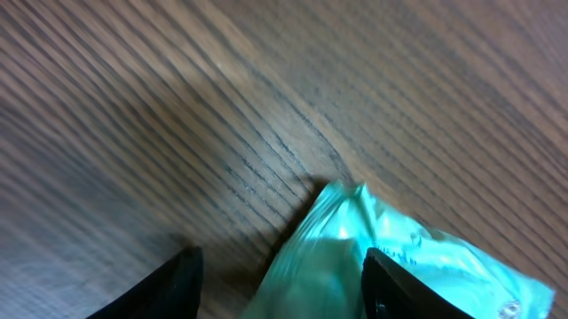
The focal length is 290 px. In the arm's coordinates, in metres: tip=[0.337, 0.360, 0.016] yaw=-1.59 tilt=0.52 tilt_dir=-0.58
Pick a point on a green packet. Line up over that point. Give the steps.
Green packet: at (311, 286)
Spot straight below the gripper: (266, 245)
Error right in the image ≈ 0.011 m
Error up in the image ≈ -0.010 m
Image right, in the arm's axes = (cos(yaw), sin(yaw)) = (cos(-1.59), sin(-1.59)) = (-0.019, -1.000)
Image up, in the arm's axes = (-sin(yaw), cos(yaw)) = (1.000, -0.019)
Move = error right × image right + error up × image up = 0.011 × (-0.019, -1.000) + (-0.010) × (1.000, -0.019) = (-0.010, -0.011) m
New position = tip + move = (0.337, 0.360) + (-0.010, -0.011) = (0.327, 0.349) m
Length of the move = √((-0.010)² + (-0.011)²) = 0.015 m
Already lined up (within 0.02 m)? 0.015 < 0.02, so yes
